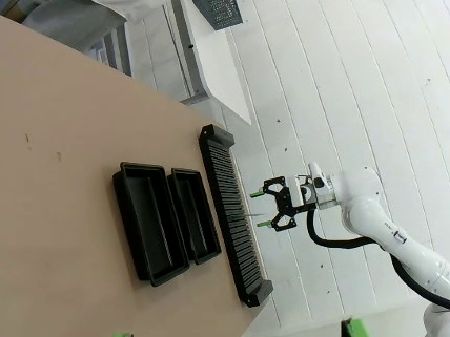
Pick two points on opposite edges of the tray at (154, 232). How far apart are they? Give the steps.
Physical size ≈ 19.1 cm
Edge pixels: (135, 163), (166, 281)
Size in pixels = √((166 − 135)² + (281 − 163)²) = 122 px
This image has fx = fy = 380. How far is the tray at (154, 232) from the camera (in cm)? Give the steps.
Distance from the camera = focal length × physical size ÷ size in pixels = 380 × 19.1 ÷ 122 = 59.5 cm
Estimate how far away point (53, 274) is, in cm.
38.5
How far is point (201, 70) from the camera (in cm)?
120.6
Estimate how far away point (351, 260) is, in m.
2.048
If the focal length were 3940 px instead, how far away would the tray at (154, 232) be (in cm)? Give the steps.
Distance from the camera = focal length × physical size ÷ size in pixels = 3940 × 19.1 ÷ 122 = 616.8 cm
